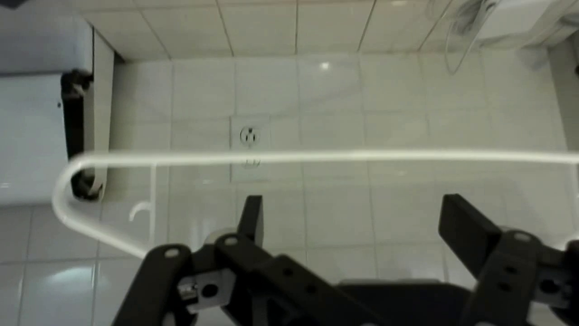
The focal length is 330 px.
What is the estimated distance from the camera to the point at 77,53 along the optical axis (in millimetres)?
520

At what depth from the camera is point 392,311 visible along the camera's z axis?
0.085 m

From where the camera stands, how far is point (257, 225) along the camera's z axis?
0.439ft

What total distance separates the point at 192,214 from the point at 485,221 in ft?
1.551

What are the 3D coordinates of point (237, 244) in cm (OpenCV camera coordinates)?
(-1.8, 2.7, 11.2)

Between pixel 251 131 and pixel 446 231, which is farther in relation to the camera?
pixel 251 131

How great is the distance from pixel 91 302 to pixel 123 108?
318mm

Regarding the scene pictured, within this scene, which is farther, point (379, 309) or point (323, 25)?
point (323, 25)

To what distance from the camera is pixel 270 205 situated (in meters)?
0.538

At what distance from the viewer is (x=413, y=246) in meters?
0.527

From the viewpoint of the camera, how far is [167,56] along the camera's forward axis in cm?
61.5

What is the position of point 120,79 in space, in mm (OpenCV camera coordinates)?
(-315, -157, 609)

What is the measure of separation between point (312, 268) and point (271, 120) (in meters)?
0.253

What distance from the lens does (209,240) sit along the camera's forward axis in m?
0.522

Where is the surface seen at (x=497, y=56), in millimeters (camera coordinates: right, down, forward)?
(383, -201, 618)

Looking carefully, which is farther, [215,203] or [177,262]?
[215,203]

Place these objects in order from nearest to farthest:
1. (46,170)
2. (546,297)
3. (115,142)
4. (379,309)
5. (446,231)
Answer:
(379,309) → (546,297) → (446,231) → (46,170) → (115,142)

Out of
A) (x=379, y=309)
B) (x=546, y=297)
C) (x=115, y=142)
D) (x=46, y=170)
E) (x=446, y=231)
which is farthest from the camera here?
(x=115, y=142)

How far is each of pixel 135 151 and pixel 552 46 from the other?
0.775m

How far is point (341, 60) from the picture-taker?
1.982ft

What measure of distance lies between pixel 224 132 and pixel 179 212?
0.494ft

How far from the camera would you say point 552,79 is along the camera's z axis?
1.997 feet

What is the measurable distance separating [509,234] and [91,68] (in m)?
0.596
